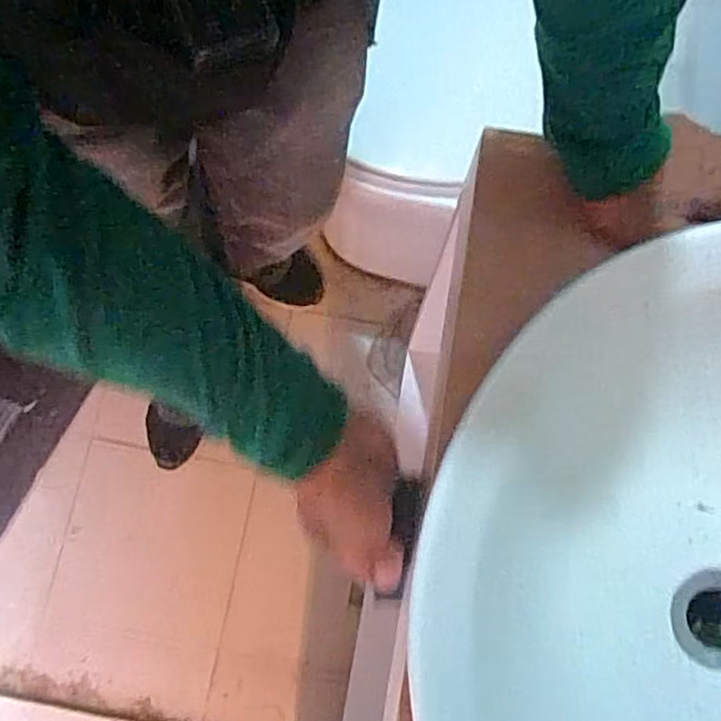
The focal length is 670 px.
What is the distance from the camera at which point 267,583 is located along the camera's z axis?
1117 mm

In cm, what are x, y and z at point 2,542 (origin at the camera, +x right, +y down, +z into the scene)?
(-60.1, 30.5, 108.4)

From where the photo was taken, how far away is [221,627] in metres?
1.089

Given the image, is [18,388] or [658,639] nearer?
[658,639]

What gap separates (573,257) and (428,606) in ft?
0.846

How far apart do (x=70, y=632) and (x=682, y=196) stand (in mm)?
1083

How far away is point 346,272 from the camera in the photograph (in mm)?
1248

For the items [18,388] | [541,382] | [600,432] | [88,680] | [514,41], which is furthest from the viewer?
[88,680]

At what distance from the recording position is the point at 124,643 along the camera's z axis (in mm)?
1081

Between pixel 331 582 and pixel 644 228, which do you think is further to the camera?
pixel 331 582

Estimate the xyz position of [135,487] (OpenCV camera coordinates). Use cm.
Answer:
(-39.6, 22.3, 114.8)

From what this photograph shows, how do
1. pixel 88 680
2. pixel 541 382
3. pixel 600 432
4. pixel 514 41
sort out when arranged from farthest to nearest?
pixel 88 680
pixel 514 41
pixel 600 432
pixel 541 382

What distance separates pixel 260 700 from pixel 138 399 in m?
0.539

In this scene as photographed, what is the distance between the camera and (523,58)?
844mm

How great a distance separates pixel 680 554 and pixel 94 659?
0.960 meters

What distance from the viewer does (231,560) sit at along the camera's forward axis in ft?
3.691

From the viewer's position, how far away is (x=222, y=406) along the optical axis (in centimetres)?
37.0

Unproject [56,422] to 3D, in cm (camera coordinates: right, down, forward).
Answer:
(-51.5, 10.5, 110.3)

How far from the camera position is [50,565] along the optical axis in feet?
3.617

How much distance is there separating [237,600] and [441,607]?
84.2cm

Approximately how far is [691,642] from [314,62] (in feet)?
1.643

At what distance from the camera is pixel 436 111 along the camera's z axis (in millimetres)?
871

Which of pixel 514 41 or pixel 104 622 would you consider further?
pixel 104 622
